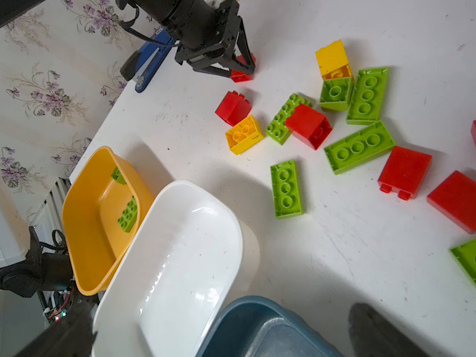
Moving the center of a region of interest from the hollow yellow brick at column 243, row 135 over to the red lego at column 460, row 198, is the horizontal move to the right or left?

right

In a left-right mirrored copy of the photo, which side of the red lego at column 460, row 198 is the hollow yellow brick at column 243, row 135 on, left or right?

right

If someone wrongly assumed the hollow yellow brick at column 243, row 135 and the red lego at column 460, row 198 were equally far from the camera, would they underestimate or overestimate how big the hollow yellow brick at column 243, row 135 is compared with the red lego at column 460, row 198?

underestimate

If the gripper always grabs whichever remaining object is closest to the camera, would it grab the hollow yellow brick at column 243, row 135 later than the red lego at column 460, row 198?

yes

